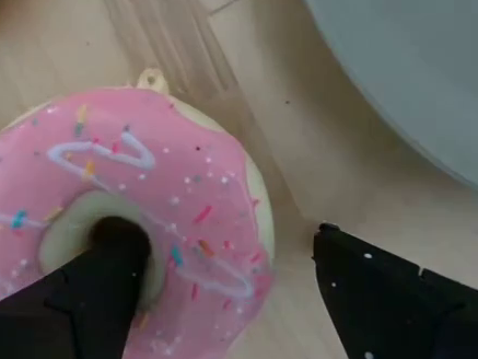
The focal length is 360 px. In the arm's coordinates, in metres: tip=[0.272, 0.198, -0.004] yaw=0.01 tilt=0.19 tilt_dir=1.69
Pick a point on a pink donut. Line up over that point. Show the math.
Pink donut: pixel (170, 197)
Spot straight below the gripper: (227, 237)
Gap right in the picture: about -0.015 m
Gap up in the picture: about 0.018 m
Picture right, in the arm's axes = (cos(yaw), sin(yaw)) = (cos(0.01), sin(0.01)) = (1.000, 0.010)
Picture up, in the arm's axes = (-sin(yaw), cos(yaw)) = (-0.010, 1.000)
Move = gap right * picture right + gap up * picture up = -0.015 * (1.000, 0.010) + 0.018 * (-0.010, 1.000) = (-0.015, 0.018) m
New position = tip + move = (0.272, 0.198) + (-0.015, 0.018) = (0.257, 0.216) m
Length of the move = sqrt((-0.015)^2 + 0.018^2) = 0.023 m
Already lined up (within 0.02 m)? 0.023 >= 0.02, so no
